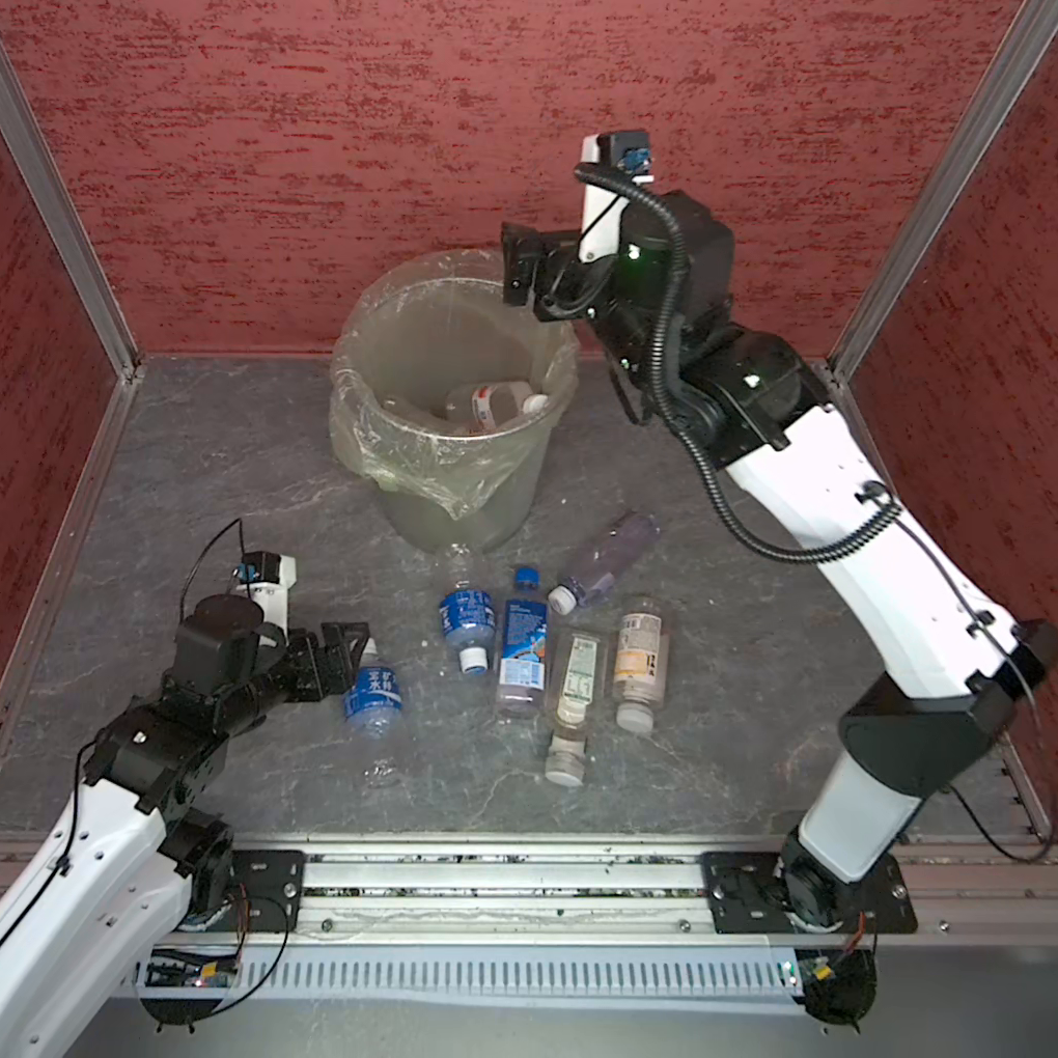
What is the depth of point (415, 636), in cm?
93.7
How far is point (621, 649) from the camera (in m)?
0.884
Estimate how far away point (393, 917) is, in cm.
74.8
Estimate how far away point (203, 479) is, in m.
1.088
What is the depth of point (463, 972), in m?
0.722
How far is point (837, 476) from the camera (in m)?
0.456
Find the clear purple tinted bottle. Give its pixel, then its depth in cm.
(635, 534), 101.5 cm
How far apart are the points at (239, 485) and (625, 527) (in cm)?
55.0
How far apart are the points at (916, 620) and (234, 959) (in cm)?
68.9
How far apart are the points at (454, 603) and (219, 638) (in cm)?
36.0
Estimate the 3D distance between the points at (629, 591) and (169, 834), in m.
0.611
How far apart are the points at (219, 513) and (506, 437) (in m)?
0.478
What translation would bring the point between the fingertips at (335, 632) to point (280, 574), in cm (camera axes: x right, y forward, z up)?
-4.3, -7.5, 7.7
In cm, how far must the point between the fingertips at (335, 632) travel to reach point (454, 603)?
15.5
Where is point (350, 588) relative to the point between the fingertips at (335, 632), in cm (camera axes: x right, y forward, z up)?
-0.7, 16.5, 1.3
